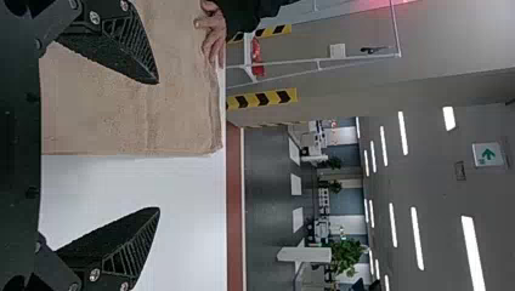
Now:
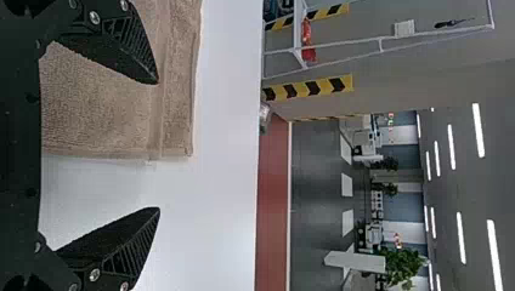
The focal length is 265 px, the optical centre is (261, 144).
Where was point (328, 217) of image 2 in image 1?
[280, 216]
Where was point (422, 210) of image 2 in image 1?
[362, 203]
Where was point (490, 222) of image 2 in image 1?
[413, 209]
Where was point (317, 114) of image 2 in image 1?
[267, 121]
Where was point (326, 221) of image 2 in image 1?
[278, 219]
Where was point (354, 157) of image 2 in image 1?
[302, 157]
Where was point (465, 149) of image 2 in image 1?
[394, 148]
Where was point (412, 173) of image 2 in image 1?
[353, 171]
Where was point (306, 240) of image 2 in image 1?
[260, 239]
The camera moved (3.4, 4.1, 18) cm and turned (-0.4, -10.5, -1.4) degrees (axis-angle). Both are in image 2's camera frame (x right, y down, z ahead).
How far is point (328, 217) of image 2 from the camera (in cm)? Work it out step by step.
Same point in image 1: (280, 216)
Lens distortion: small
With the camera's turn undone = (280, 216) rotated by (0.4, 10.5, 1.4) degrees = (328, 217)
Parallax in x = 328 − 328 = 0 px, too small to triangulate
Depth ≈ 474.9 cm
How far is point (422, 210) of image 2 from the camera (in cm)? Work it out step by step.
Same point in image 1: (362, 203)
Lens distortion: small
With the camera's turn undone = (362, 203) rotated by (0.4, 10.5, 1.4) degrees = (421, 210)
Parallax in x = 421 − 422 = -1 px, too small to triangulate
Depth ≈ 1137.0 cm
